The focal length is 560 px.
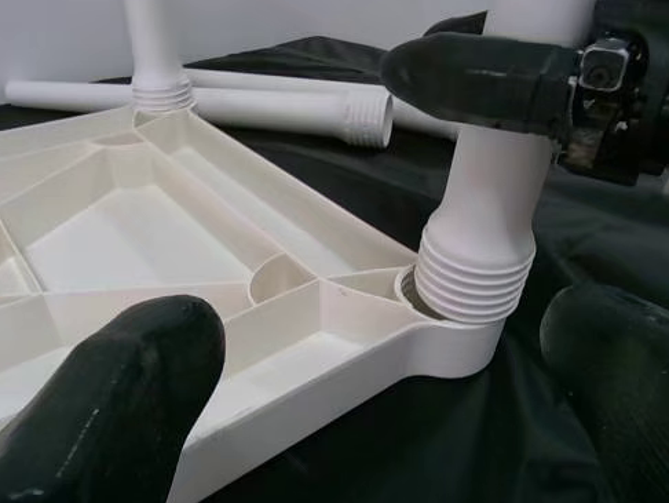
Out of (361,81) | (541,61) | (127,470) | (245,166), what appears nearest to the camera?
(127,470)

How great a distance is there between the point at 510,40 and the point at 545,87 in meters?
0.018

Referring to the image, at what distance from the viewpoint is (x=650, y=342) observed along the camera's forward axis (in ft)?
0.241

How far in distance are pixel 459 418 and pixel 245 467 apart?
83mm

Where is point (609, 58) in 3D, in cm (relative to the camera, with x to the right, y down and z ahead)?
(7.1, -5.0, 14.7)

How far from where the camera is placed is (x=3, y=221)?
0.281 m

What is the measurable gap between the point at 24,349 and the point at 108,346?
0.568 ft

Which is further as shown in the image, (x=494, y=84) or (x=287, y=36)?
(x=287, y=36)

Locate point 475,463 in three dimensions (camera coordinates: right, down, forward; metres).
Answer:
(0.051, 0.076, 0.198)

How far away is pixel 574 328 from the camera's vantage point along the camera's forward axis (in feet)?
0.296

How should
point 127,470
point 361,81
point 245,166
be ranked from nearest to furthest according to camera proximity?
point 127,470 < point 245,166 < point 361,81

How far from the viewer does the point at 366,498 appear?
187 mm

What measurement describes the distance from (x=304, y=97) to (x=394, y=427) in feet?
0.877

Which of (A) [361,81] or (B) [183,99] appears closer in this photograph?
(B) [183,99]

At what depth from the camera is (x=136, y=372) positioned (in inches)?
2.74

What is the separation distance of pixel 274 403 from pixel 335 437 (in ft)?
0.126

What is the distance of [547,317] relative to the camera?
10.0 centimetres

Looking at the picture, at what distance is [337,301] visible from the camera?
0.770ft

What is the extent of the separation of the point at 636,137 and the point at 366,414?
132mm

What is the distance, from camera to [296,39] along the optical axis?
701 millimetres

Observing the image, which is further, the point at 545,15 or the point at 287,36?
the point at 287,36

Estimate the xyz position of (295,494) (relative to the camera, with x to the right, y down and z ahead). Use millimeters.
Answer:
(-13, 82, 188)

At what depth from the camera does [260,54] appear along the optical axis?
65.2cm
